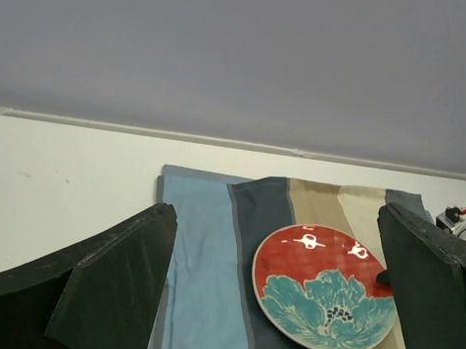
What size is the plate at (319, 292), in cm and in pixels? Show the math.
True span ≈ 21.1 cm
Opposite edges: (269, 236), (377, 343)
Apparent span = √((377 − 269)² + (343 − 236)²) = 152 px
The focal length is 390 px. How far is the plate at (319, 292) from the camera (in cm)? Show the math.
Distance = focal length × true span ÷ apparent span = 390 × 21.1 ÷ 152 = 54.1 cm
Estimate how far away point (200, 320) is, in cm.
47.2
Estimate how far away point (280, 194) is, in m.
0.690
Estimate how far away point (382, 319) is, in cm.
54.8
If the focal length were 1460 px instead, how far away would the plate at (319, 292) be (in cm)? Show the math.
Distance = focal length × true span ÷ apparent span = 1460 × 21.1 ÷ 152 = 202.7 cm
